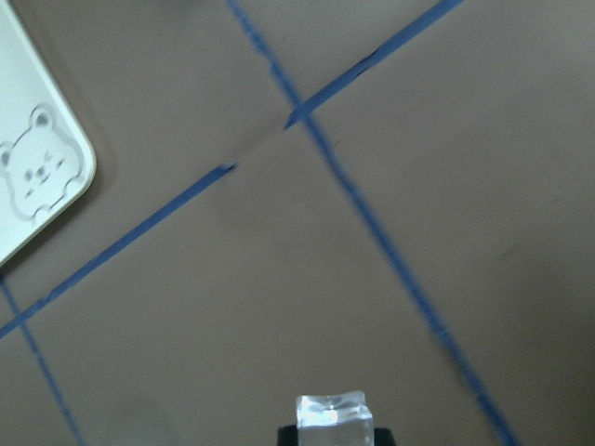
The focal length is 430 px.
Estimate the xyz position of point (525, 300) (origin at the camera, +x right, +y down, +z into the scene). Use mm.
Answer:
(157, 55, 296)

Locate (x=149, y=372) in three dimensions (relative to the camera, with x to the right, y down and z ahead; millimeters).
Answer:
(-144, 146, 415)

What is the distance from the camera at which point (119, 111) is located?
40.5 centimetres

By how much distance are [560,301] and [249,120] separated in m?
0.27

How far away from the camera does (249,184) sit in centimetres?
36.3

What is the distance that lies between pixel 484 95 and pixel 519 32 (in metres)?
0.04

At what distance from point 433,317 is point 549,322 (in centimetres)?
7.6

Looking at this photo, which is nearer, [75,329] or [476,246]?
[476,246]

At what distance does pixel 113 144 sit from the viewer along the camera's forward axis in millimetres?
410

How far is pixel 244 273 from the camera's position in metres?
0.37

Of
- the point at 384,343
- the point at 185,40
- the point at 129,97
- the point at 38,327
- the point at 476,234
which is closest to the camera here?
the point at 476,234

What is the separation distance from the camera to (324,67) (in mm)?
333

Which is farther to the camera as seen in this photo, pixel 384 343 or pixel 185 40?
pixel 185 40

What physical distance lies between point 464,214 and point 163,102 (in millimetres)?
273

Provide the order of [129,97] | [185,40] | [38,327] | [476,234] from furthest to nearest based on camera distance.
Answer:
[38,327], [129,97], [185,40], [476,234]

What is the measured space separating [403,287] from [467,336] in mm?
56

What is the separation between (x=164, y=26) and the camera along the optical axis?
38.1cm

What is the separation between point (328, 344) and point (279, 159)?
15.6 centimetres

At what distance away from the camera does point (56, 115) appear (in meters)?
0.43

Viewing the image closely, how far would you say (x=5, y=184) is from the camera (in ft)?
1.52

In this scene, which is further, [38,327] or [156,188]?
[38,327]

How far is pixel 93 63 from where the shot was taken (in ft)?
1.35

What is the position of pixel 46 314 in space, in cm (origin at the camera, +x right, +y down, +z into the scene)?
(-26.8, 9.9, 45.7)
